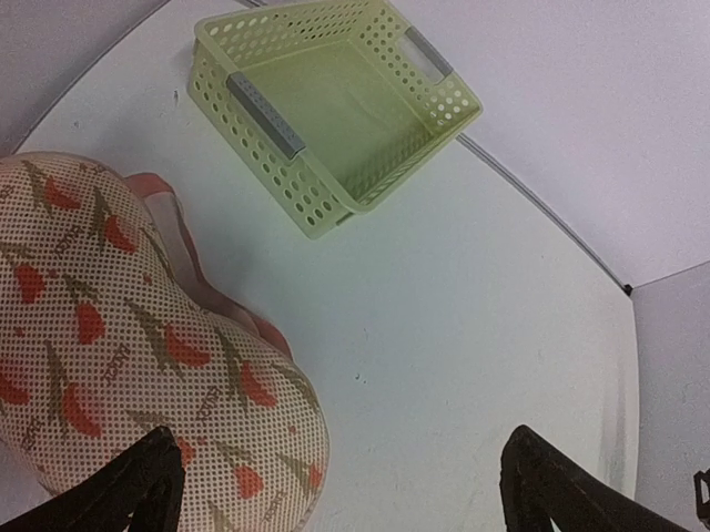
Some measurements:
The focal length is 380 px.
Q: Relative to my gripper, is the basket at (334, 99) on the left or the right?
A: left
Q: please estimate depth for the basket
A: 0.408 meters
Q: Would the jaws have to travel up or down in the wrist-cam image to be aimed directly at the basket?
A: up
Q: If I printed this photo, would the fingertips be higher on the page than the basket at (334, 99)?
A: no
